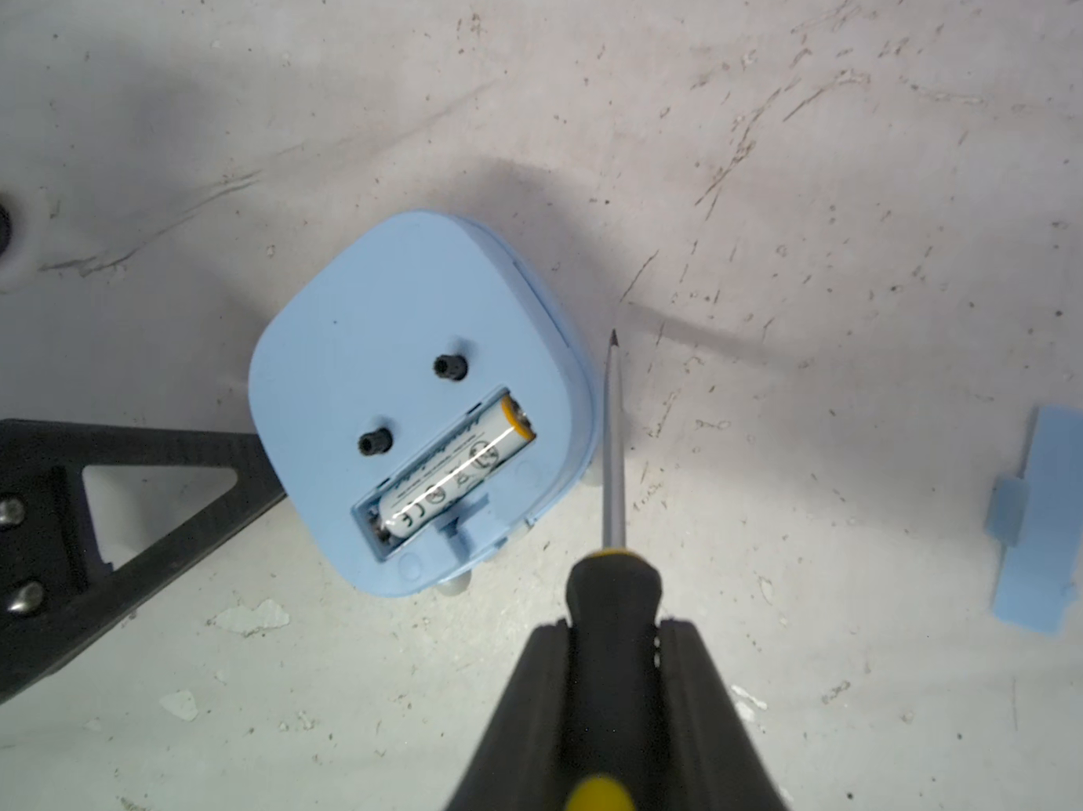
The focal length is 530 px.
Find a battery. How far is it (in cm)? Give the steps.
Pixel: (495, 436)
Edge pixels: (378, 532), (522, 412)
Apparent size = √((522 - 378)² + (532 - 412)²) = 187 px
Physical size ≈ 5.3 cm
Depth = focal length · physical size / apparent size = 530 · 5.3 / 187 = 15.0 cm
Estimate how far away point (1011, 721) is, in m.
0.147
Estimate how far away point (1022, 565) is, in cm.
14.7
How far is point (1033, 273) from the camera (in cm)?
14.9
